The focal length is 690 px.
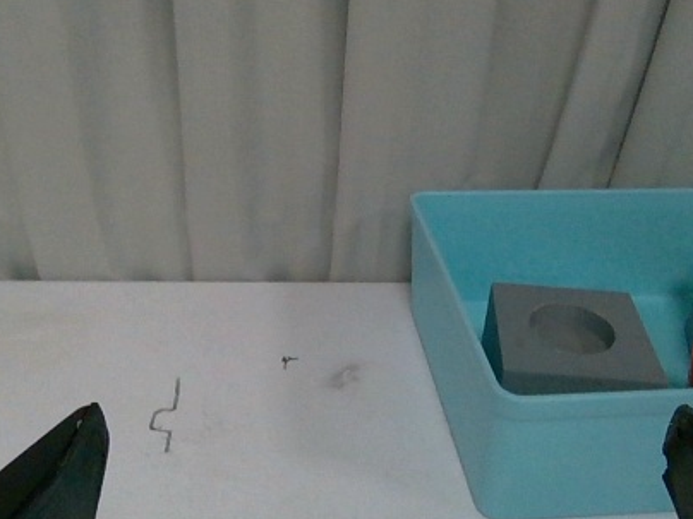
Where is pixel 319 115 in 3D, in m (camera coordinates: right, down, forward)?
(-0.021, -0.109, 0.519)

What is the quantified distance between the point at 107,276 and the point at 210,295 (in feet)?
0.317

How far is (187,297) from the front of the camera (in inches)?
23.05

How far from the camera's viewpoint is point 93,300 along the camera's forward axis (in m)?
0.575

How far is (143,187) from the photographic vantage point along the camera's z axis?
0.547 meters

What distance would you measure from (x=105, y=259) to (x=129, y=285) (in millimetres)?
31

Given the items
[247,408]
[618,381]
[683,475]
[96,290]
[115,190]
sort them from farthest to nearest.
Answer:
[96,290] → [115,190] → [247,408] → [618,381] → [683,475]

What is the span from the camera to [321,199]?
565 mm

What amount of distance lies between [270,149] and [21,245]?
240 millimetres

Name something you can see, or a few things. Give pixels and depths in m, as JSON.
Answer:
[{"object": "box", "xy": [517, 449], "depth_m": 0.361}]

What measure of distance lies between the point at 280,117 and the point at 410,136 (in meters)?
0.100

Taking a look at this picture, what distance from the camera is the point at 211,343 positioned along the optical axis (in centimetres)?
53.3

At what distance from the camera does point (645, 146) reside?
0.550 m

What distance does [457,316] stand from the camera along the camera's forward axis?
1.349 ft

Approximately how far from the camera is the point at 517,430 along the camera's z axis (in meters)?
0.352

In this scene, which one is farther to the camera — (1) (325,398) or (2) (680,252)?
(2) (680,252)

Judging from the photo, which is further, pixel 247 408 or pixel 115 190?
pixel 115 190

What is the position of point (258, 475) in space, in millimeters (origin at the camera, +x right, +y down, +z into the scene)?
(-55, 135, 423)
